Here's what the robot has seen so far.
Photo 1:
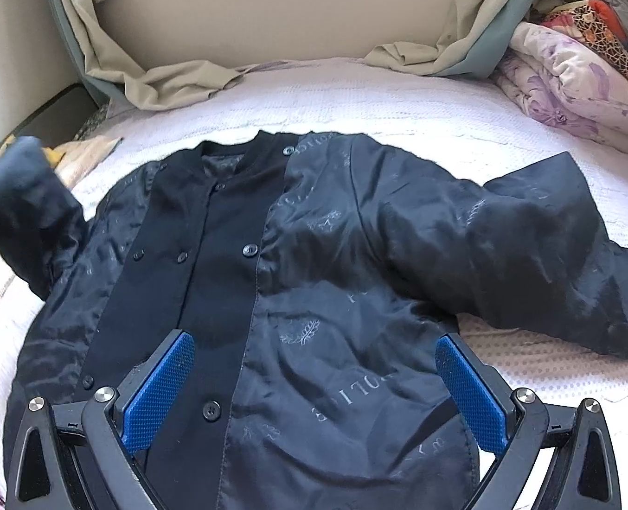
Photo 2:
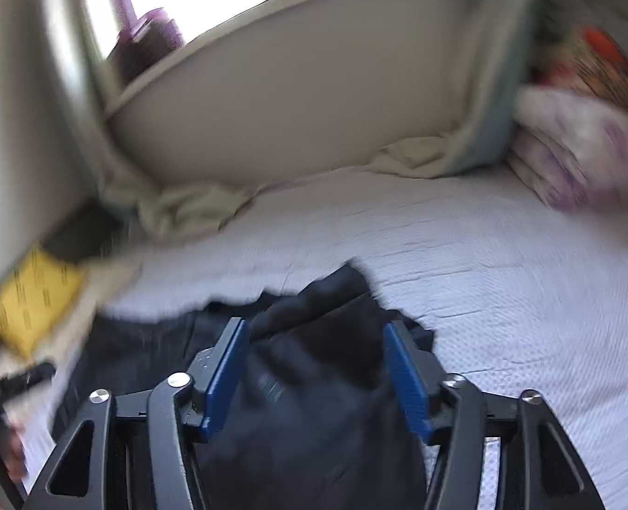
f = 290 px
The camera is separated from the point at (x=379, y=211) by 0.546 m.
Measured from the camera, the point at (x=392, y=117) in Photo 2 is 0.696 m away.
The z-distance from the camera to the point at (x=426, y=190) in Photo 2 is 0.549 m.
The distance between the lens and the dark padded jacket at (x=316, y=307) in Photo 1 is 0.226 m.
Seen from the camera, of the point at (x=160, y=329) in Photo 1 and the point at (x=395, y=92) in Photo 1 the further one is the point at (x=395, y=92) in Photo 1.
